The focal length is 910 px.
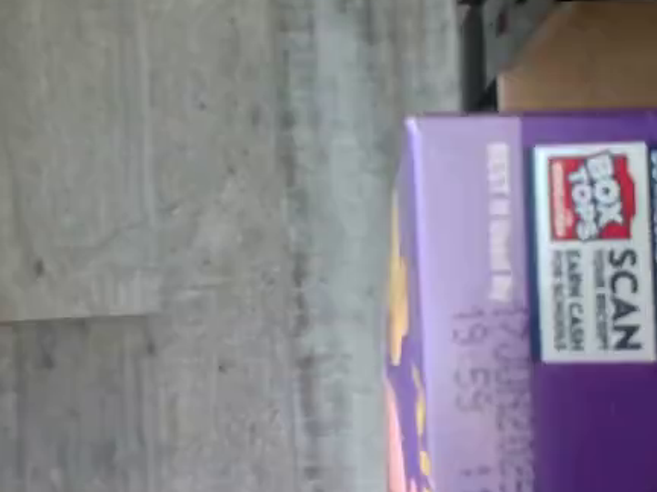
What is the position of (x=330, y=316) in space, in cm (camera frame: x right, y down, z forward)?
(0.1, 3.2, 41.4)

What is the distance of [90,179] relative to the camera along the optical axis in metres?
0.42

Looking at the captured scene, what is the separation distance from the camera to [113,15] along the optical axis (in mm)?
419

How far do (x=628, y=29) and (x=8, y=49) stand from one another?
0.878ft

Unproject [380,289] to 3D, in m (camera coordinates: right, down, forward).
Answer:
(0.024, 0.020, 0.414)

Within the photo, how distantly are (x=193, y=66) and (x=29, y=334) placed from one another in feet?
0.47

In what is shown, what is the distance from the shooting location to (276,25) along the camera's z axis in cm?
41.9

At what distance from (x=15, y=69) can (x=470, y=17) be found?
0.20m

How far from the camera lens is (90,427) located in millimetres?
412

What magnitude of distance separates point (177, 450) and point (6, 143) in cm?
15.8

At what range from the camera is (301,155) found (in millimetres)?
417

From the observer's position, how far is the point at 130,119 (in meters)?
0.42

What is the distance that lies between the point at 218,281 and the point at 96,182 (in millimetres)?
71

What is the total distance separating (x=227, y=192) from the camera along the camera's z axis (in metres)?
0.42

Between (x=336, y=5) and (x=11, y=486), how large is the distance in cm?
26.1

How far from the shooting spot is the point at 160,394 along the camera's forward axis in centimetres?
41.3

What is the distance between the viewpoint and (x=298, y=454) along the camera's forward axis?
1.350ft

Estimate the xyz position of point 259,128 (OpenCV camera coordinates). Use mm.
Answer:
(-31, -54, 417)
